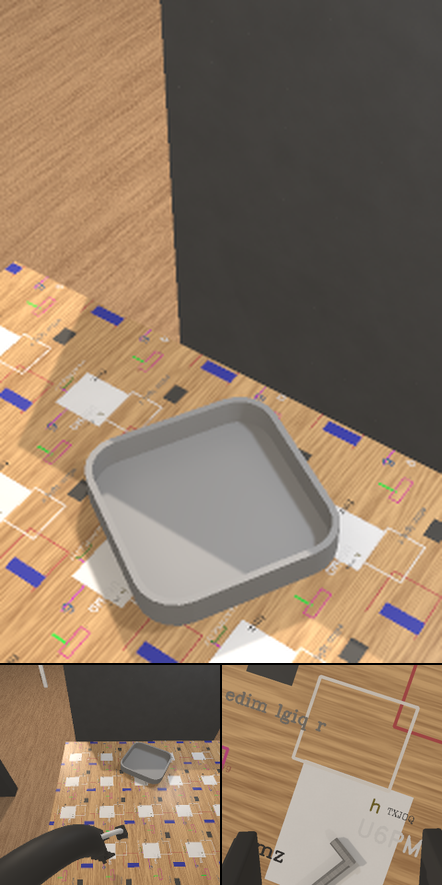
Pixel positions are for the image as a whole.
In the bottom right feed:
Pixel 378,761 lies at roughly 186 millimeters from the camera.
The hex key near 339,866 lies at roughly 185 millimeters from the camera.
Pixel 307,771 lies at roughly 191 millimeters from the camera.
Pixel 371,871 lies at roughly 187 millimeters from the camera.
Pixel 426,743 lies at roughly 182 millimeters from the camera.
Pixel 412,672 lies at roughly 183 millimeters from the camera.
